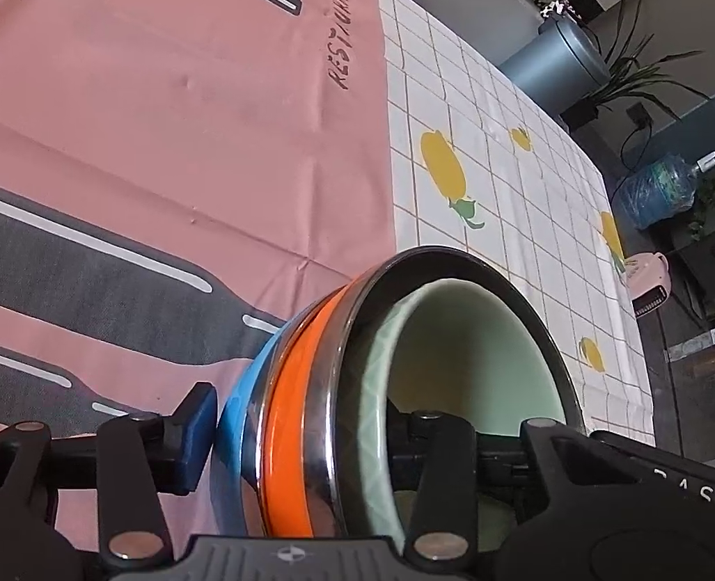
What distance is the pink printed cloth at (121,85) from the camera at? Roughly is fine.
0.20 meters
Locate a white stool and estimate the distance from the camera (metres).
I don't see the white stool anywhere in the frame.
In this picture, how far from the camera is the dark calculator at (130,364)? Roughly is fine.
I don't see a dark calculator.
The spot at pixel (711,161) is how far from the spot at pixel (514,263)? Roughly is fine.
2.32 meters
